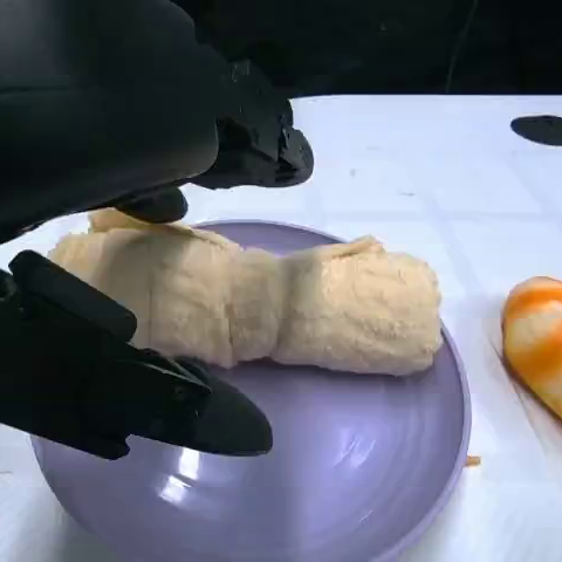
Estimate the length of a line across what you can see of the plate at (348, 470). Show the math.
Real span ≈ 16.1 cm
Edge pixels: (64, 506), (468, 434)
Apparent span = √((468 − 64)² + (506 − 434)²) = 410 px
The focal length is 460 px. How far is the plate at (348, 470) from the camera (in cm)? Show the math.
Distance = focal length × real span / apparent span = 460 × 16.1 / 410 = 18.1 cm
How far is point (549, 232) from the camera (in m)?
0.315
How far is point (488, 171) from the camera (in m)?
0.372
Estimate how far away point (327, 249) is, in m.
0.212
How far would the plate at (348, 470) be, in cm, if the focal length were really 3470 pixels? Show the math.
Distance = focal length × real span / apparent span = 3470 × 16.1 / 410 = 136.3 cm
